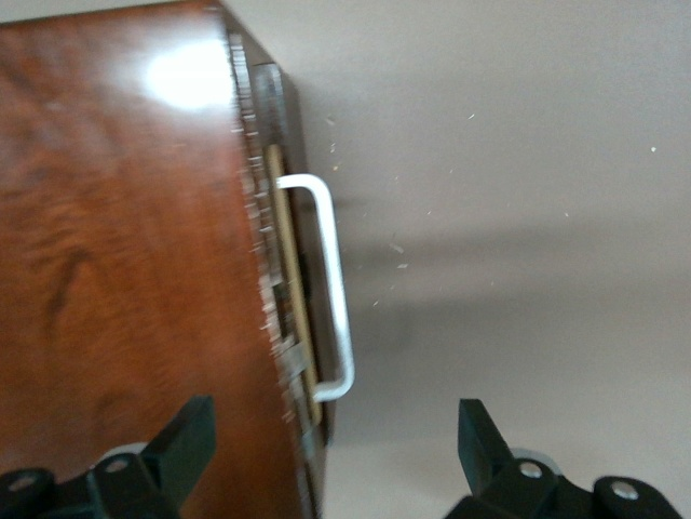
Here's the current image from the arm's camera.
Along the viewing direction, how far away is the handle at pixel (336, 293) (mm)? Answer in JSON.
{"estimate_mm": 292}
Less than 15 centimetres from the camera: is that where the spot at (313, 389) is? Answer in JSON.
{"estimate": false}
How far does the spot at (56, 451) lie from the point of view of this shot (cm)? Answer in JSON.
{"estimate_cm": 26.4}
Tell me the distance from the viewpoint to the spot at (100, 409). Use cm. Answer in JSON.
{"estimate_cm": 25.6}
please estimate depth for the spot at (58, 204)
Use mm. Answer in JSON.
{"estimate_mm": 223}
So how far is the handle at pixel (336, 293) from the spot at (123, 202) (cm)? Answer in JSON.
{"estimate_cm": 14.2}
